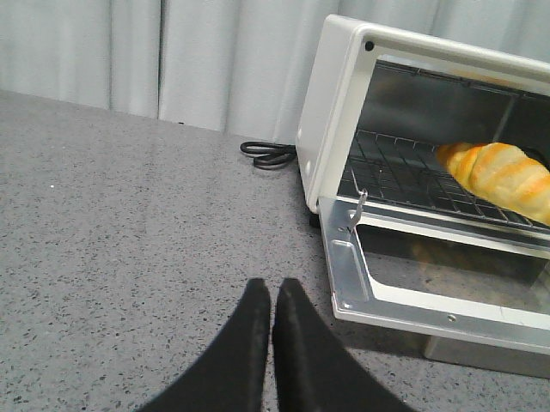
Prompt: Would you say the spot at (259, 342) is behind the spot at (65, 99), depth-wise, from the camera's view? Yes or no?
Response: no

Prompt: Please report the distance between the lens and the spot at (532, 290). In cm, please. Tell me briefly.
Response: 41.8 centimetres.

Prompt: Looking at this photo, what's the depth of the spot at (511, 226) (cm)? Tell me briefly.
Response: Roughly 43.5 centimetres from the viewpoint.

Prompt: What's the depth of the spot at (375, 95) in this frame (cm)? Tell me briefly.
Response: Around 59.6 centimetres.

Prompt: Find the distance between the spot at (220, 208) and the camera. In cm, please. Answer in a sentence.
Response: It's roughly 44.4 centimetres from the lens.

